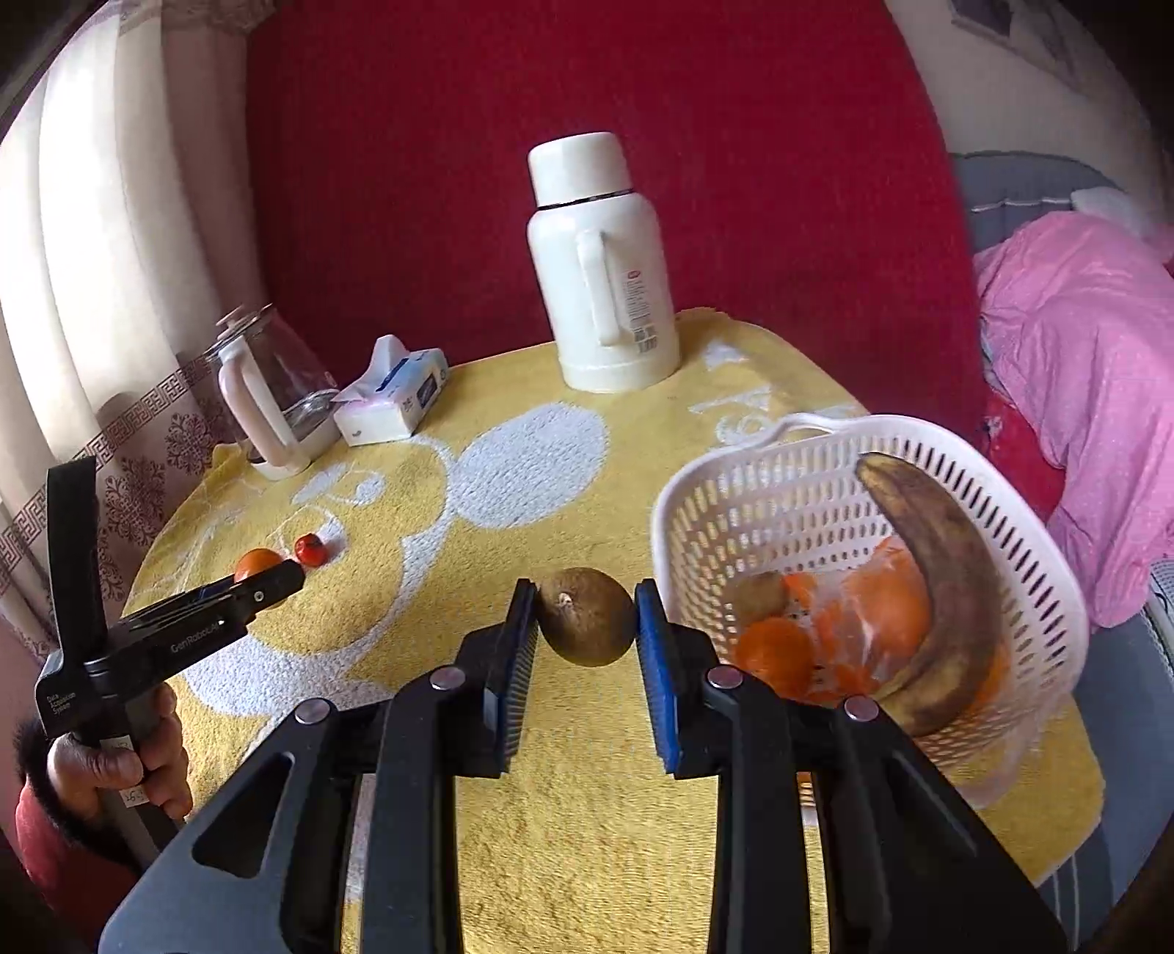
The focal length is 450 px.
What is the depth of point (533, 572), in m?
0.27
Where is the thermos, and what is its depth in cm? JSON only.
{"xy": [602, 272], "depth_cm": 32.6}
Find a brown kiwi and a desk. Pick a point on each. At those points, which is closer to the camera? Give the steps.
Brown kiwi: at (588, 617), depth ≈ 11.2 cm
Desk: at (514, 470), depth ≈ 34.7 cm
Comparison: 11.2 < 34.7
Answer: brown kiwi
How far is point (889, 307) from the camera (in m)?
0.76
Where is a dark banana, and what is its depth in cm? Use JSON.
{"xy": [947, 588], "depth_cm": 11.9}
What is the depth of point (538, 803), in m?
0.16
